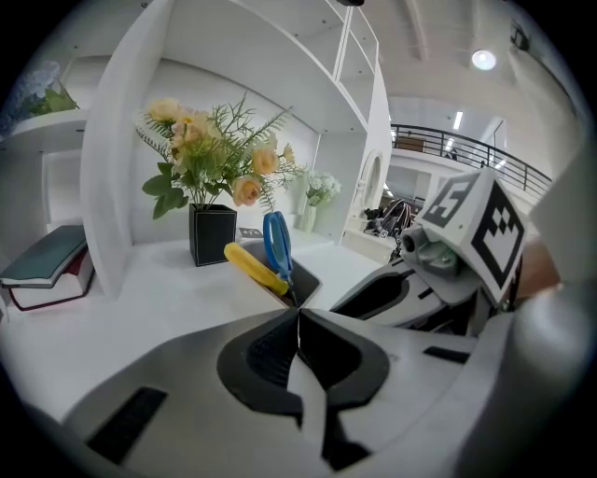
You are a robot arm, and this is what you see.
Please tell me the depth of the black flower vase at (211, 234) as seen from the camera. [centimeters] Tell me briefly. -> Maybe 25.7 centimetres.
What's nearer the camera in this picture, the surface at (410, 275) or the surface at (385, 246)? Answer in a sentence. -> The surface at (410, 275) is closer to the camera.
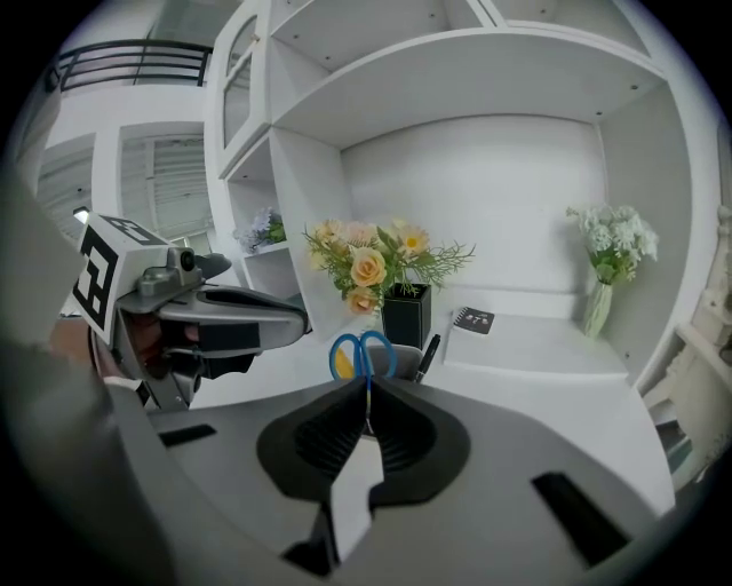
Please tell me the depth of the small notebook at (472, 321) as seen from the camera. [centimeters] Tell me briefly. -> Maybe 37.4 centimetres.
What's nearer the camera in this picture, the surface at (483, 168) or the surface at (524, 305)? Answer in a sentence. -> The surface at (483, 168) is closer to the camera.
